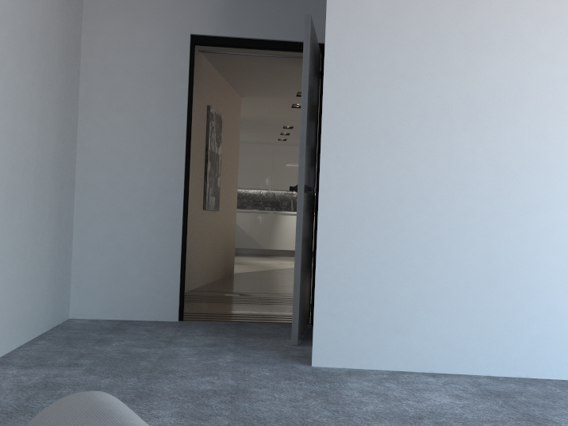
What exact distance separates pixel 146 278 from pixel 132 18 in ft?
6.15

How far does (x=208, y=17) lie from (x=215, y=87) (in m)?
3.07

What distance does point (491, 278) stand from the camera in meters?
3.57

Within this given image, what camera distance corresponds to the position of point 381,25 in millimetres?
3650

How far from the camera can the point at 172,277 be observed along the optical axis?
5.09 metres

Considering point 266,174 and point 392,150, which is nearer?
point 392,150

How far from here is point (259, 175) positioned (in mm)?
15780

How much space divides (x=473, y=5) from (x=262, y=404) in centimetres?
228

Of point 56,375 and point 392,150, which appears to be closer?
point 56,375

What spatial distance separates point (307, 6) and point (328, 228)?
221 centimetres

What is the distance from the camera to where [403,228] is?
3620 millimetres

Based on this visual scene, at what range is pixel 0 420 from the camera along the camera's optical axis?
2.53 metres

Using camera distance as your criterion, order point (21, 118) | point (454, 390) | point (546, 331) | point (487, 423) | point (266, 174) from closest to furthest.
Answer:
point (487, 423), point (454, 390), point (546, 331), point (21, 118), point (266, 174)

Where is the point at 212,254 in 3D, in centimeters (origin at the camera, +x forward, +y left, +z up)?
(838, 85, -49)

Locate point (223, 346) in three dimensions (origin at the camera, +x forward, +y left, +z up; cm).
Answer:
(416, 36, -79)

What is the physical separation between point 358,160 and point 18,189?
5.98 ft

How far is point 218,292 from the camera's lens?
7266mm

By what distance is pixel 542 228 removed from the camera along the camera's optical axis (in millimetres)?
3548

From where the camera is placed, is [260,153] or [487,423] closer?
[487,423]

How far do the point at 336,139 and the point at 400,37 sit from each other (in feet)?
2.05

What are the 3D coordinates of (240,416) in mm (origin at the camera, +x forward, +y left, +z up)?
(2677, 165, -778)

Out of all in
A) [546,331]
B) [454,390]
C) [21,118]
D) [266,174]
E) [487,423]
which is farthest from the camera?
[266,174]

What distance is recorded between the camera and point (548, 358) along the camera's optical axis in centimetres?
353
